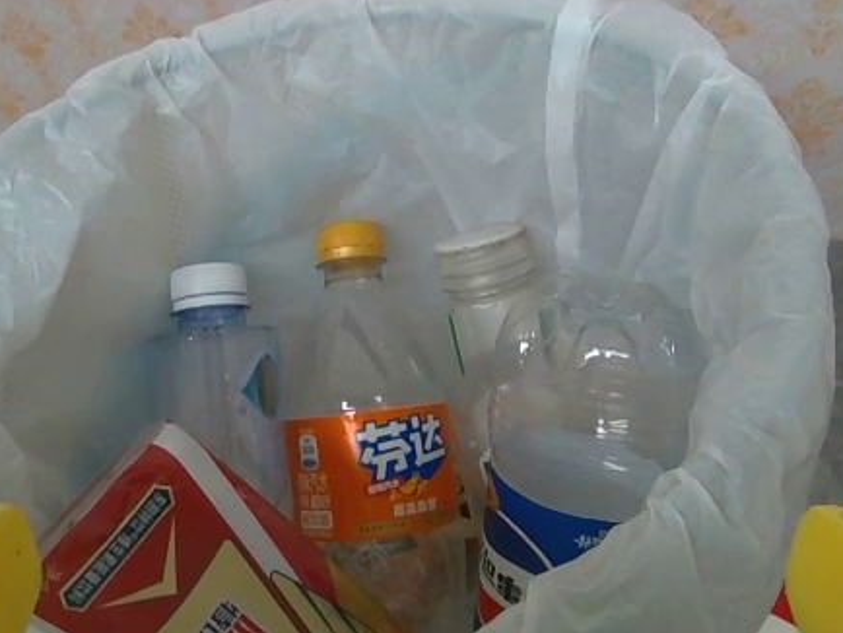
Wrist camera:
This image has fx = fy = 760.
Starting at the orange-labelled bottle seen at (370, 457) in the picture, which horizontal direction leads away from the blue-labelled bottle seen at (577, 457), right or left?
left
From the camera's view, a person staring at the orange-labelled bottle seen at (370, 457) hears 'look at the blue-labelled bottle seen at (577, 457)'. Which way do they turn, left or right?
right
